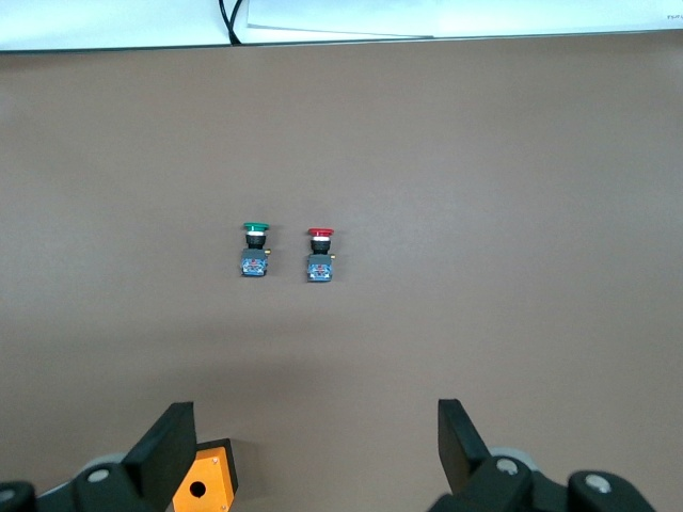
[request] Is the surface at [40, 40] less than 30 cm away from where the picture was taken? Answer yes or no.
[reply] no
[request] Does the surface at [221, 345] lie beyond 140 cm of the camera? Answer yes or no.
[reply] no
[request] What distance separates the surface at [40, 40] from the surface at [221, 345], in cm? Reply in plain English.
[reply] A straight line from the surface at [40, 40] to the surface at [221, 345] would be 53.3 cm long.
